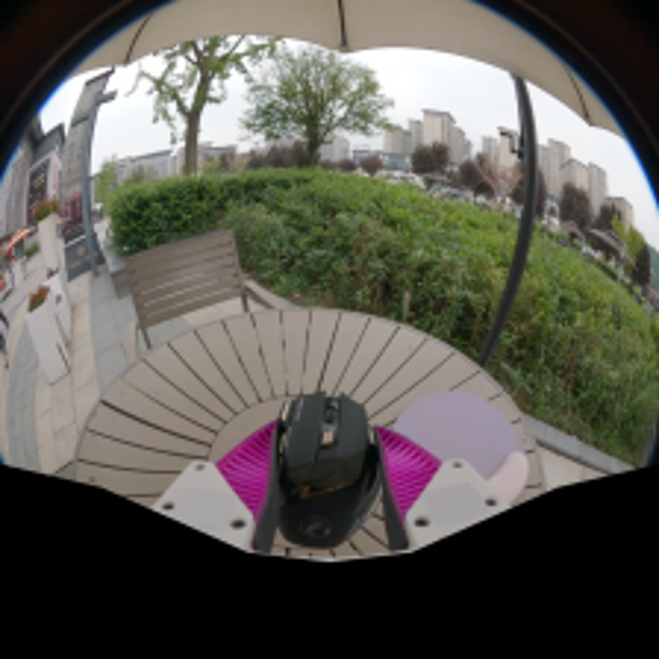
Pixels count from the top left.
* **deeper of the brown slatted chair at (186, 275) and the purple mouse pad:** The brown slatted chair.
